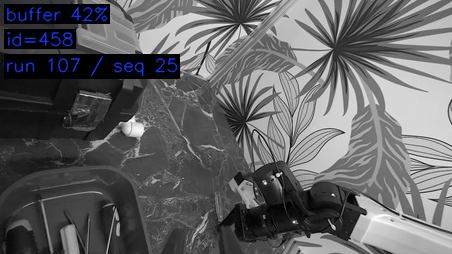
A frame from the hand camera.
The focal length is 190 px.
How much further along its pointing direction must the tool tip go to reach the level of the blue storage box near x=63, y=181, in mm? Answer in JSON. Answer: {"estimate_mm": 149}
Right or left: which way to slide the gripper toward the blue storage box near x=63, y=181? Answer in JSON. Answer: {"estimate": "left"}
